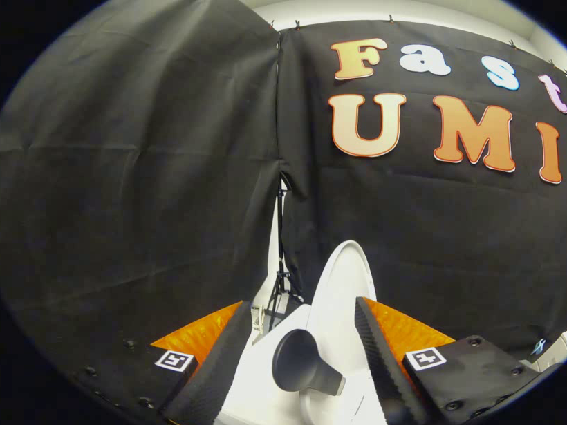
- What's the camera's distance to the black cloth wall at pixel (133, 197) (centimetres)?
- The depth is 58.7 cm.
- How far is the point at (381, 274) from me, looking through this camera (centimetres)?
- I'd estimate 98.6 cm.
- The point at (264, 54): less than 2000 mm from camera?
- yes
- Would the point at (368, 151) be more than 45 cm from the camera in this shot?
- yes
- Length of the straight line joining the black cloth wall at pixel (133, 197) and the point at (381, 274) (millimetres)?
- Somewhere around 1089 mm.
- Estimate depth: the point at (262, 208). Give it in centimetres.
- Approximately 112.8 cm.
